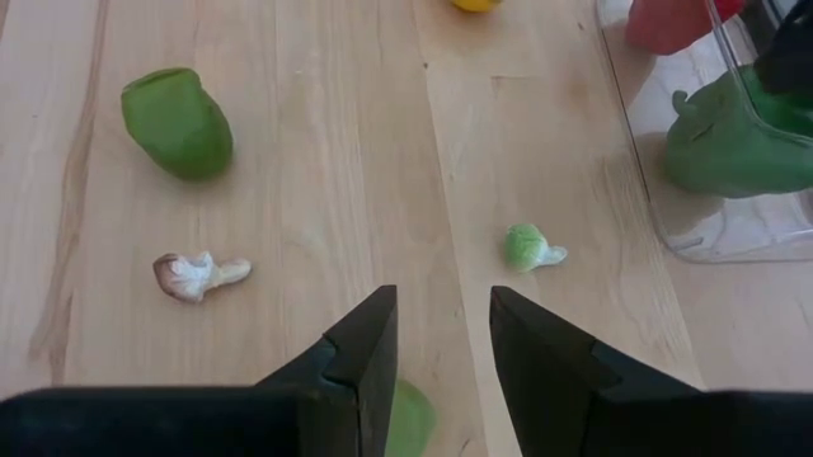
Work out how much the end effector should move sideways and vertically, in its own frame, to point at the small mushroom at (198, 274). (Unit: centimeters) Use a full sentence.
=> The in-plane displacement from the gripper axis to the small mushroom at (198, 274) amounts to 10.6 centimeters to the left and 2.8 centimeters down.
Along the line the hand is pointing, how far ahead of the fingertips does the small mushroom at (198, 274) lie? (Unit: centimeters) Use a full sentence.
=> To be level with the small mushroom at (198, 274), the gripper must still advance 7.0 centimeters.
